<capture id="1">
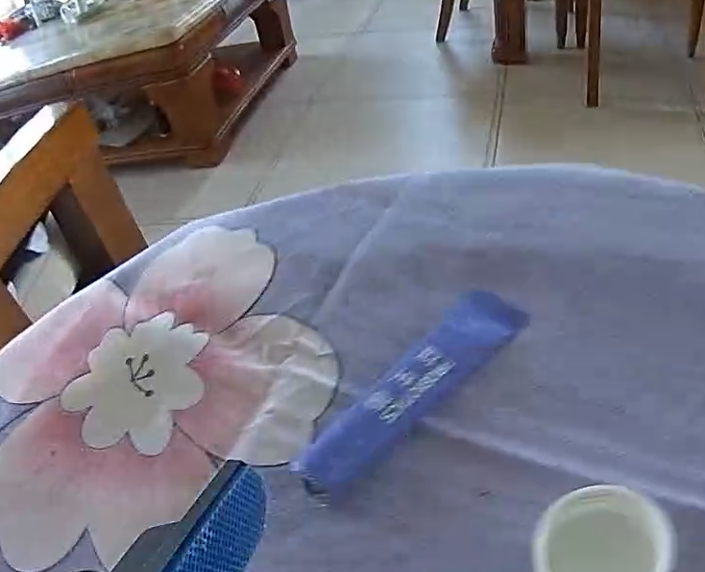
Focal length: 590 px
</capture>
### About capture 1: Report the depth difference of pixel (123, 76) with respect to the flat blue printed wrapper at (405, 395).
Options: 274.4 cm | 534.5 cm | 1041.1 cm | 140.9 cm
140.9 cm

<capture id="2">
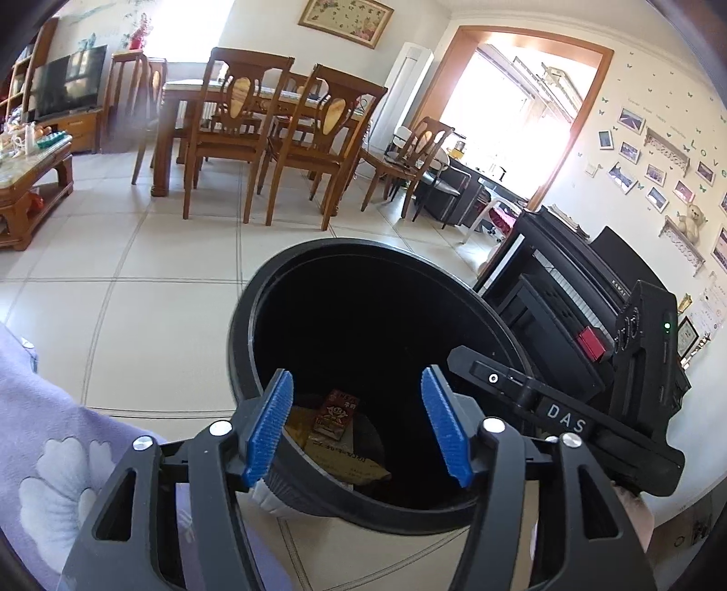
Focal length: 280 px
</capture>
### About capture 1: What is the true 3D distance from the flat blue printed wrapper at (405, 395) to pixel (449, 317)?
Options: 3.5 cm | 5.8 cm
3.5 cm

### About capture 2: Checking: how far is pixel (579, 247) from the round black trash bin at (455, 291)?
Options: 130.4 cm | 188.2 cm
130.4 cm

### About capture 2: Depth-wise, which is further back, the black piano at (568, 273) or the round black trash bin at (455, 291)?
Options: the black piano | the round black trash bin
the black piano

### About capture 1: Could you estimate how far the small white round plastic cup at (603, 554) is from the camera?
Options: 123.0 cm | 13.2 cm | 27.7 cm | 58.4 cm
13.2 cm

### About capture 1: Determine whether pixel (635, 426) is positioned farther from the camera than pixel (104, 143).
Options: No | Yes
No

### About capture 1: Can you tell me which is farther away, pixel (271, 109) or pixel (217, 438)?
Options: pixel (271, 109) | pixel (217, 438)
pixel (271, 109)

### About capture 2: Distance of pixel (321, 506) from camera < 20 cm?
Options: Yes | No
Yes

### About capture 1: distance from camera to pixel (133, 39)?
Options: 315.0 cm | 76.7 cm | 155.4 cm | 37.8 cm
155.4 cm

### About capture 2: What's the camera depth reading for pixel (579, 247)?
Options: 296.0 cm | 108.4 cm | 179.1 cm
108.4 cm

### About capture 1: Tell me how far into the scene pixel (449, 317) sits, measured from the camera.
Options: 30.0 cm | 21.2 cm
21.2 cm

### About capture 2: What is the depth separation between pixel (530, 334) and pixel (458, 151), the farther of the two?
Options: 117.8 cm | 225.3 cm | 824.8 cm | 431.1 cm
117.8 cm

